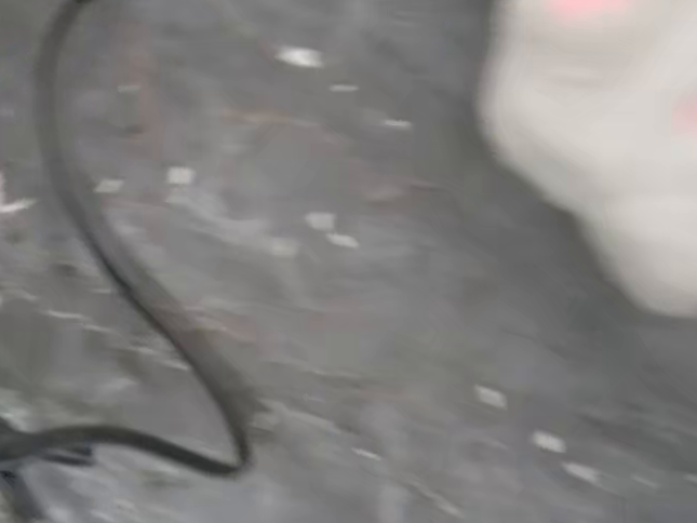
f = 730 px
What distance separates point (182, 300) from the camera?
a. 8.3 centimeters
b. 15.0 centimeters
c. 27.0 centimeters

b

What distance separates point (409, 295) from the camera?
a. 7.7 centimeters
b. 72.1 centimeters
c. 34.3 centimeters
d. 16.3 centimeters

d

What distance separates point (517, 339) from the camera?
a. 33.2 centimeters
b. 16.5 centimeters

b

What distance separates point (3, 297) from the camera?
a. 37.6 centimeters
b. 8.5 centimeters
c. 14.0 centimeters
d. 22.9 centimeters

c

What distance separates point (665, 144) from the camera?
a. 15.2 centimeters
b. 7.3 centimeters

a

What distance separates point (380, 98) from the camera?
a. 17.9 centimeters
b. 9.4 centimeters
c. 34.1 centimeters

a

